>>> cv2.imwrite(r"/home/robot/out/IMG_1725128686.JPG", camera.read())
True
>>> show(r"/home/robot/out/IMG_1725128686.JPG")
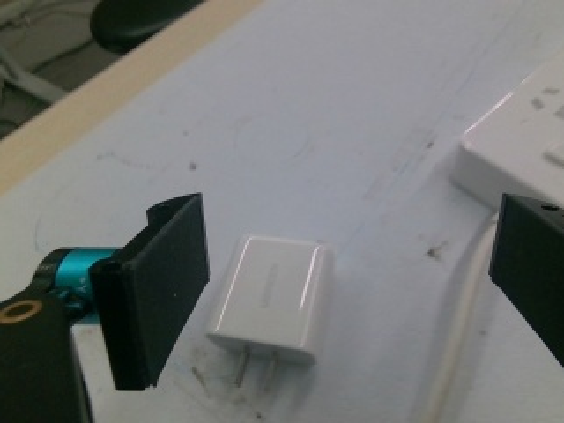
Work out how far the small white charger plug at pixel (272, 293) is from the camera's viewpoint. That's 16.3 cm.
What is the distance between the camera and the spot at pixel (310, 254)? The camera is 17.1 cm from the spot at pixel (310, 254).
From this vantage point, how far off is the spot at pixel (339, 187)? Roughly 22.2 cm from the viewpoint.
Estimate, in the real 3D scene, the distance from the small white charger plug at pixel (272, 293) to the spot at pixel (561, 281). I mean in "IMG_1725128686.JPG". Roughly 11.0 cm in a straight line.
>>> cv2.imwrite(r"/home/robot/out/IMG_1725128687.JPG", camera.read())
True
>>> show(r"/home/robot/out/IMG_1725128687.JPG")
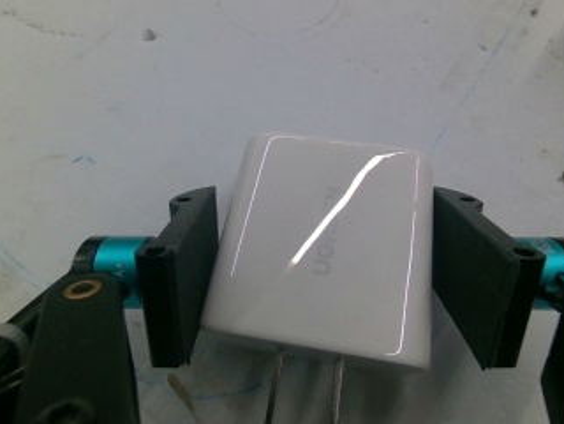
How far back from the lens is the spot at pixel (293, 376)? About 8.5 cm from the camera.
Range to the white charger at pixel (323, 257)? Looks like 7.6 cm.
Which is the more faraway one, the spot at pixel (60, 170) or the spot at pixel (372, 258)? The spot at pixel (60, 170) is the more distant one.
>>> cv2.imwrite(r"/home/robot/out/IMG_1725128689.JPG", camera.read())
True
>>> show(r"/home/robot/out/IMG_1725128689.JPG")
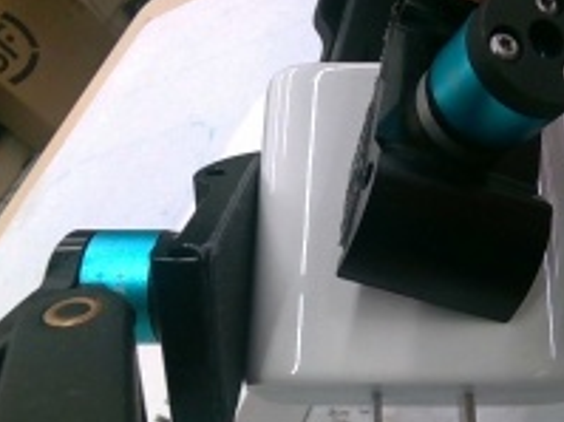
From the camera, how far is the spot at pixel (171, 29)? 58.5 cm from the camera.
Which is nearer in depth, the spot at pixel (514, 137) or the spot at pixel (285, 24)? The spot at pixel (514, 137), it seems.
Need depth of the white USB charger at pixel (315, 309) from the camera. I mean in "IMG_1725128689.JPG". Roughly 9.0 cm.
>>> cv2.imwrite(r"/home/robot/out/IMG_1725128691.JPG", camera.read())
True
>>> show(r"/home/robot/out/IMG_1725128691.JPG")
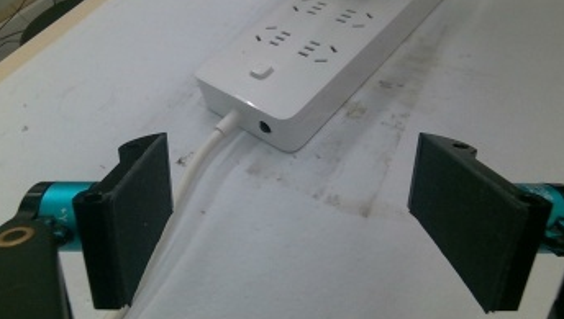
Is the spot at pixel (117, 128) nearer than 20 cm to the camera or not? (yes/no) no
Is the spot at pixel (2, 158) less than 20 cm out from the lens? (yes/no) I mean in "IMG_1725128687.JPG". yes
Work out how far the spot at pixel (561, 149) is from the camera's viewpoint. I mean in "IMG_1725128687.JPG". I'd estimate 11.7 cm.
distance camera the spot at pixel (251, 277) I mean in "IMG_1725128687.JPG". Depth: 7.6 cm.
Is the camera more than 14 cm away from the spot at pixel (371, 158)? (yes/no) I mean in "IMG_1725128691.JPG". yes
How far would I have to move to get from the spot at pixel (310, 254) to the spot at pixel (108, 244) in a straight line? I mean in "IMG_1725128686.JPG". It's about 12.4 cm.
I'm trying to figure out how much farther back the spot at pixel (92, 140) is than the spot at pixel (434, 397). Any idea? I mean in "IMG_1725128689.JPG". My estimate is 42.3 cm.
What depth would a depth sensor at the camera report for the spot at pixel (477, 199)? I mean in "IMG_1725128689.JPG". Looks like 8.2 cm.
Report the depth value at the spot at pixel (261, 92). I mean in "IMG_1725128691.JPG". It's roughly 21.1 cm from the lens.
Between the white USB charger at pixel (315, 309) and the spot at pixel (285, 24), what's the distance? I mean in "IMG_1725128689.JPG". 37.2 cm or so.
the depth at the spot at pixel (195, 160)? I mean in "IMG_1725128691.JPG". The depth is 21.1 cm.
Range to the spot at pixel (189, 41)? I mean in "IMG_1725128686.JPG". It's 34.6 cm away.
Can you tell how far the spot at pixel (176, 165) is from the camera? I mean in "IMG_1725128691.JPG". 22.5 cm from the camera.
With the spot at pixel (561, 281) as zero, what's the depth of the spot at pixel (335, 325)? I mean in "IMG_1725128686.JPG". About 9.9 cm.
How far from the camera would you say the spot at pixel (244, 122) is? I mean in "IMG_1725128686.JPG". Estimated at 26.7 cm.
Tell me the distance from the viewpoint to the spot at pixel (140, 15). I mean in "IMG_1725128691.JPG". The camera is 37.2 cm from the spot at pixel (140, 15).
